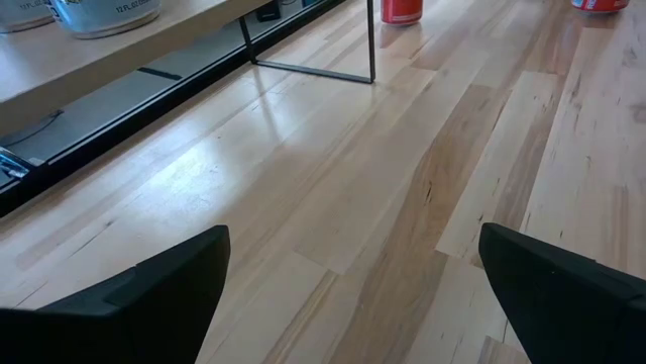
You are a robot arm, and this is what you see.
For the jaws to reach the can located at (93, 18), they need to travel 13.3 centimetres left, 7.9 centimetres up and 9.3 centimetres forward.
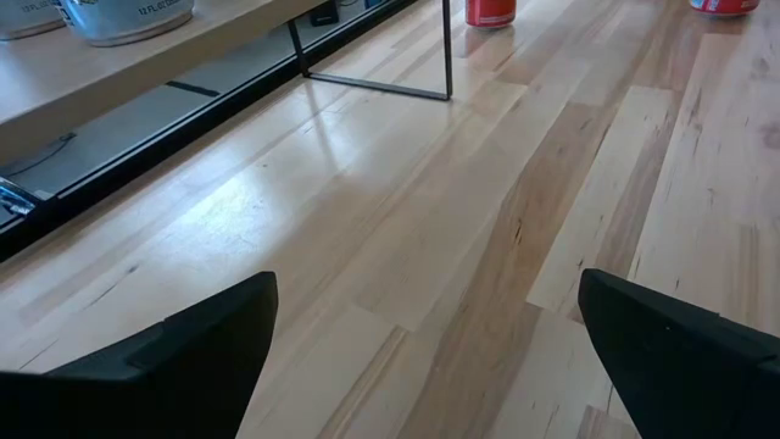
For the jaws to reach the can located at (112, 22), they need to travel 13.3 centimetres left, 7.9 centimetres up and 9.3 centimetres forward.
